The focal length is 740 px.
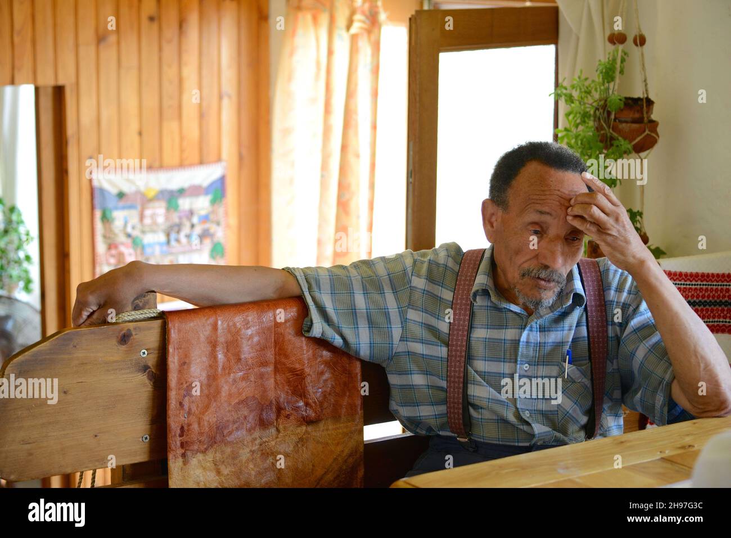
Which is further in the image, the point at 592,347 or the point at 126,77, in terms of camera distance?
the point at 126,77

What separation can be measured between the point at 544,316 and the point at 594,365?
0.14 metres

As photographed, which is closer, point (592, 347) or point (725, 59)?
point (592, 347)

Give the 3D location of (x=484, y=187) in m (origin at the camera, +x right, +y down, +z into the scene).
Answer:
(0.54, -0.37, 3.33)

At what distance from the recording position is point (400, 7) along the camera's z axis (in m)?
3.80

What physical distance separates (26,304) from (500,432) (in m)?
2.40

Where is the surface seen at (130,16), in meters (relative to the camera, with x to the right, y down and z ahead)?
(-1.11, -1.19, 3.47)

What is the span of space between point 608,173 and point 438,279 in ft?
3.74

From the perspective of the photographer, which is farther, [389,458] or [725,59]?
[725,59]

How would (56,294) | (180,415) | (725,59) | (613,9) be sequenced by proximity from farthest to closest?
(56,294) → (613,9) → (725,59) → (180,415)

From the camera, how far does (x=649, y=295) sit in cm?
142

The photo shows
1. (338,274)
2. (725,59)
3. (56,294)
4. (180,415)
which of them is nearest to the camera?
(180,415)

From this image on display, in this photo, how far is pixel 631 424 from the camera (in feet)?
7.11

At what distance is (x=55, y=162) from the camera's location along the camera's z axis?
341cm

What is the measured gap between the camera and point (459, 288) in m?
1.58

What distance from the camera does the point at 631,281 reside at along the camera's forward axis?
157 centimetres

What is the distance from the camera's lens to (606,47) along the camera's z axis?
271cm

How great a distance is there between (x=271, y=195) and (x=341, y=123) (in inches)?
21.2

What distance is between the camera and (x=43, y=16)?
324 cm

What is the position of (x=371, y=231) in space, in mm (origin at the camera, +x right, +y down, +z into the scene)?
(30, -192, 3750)

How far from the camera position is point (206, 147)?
3.78m

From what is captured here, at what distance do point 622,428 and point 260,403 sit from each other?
838 mm

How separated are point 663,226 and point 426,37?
1136 millimetres
